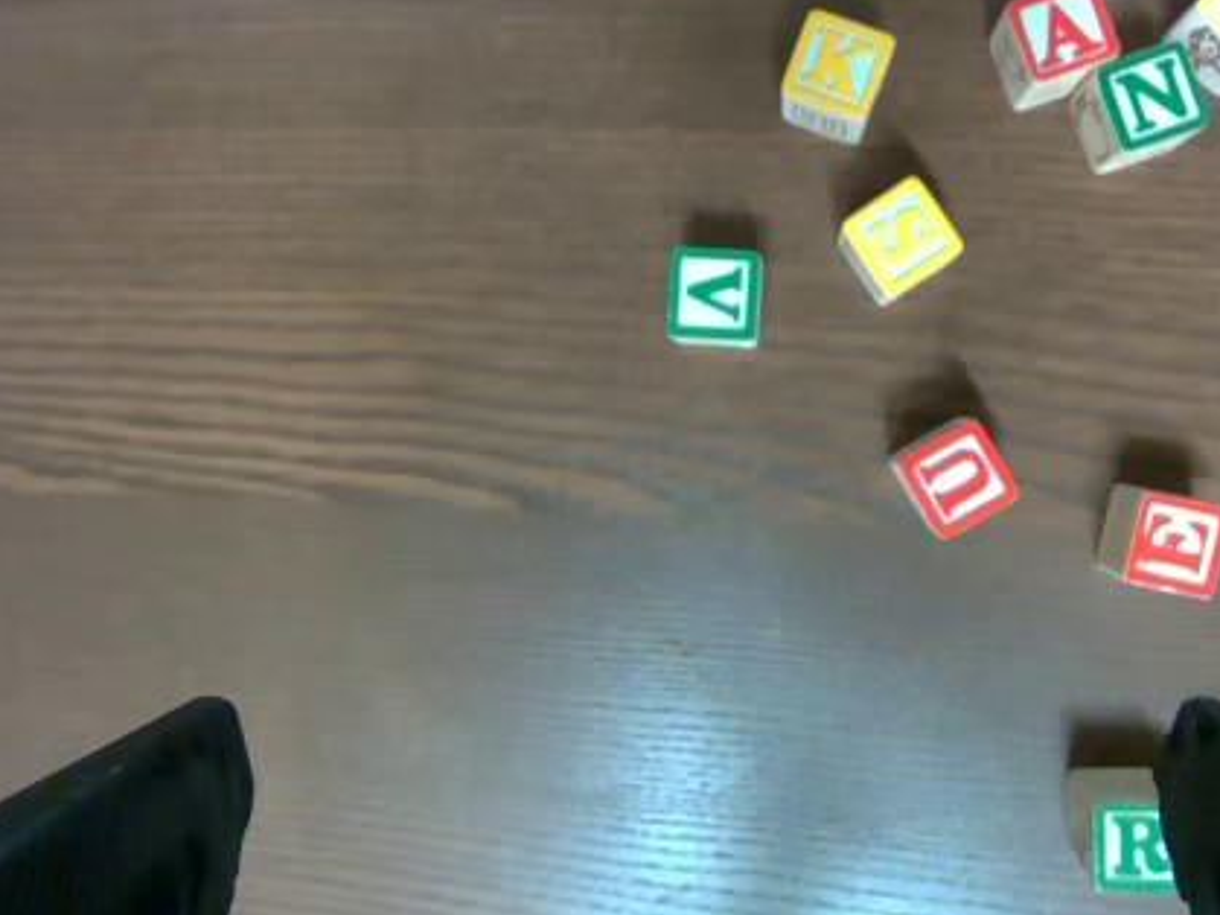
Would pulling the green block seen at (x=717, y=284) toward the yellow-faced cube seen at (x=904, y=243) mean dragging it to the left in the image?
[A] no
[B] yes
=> [A]
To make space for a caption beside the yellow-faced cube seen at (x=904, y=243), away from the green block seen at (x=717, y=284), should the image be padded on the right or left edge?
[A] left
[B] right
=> [B]
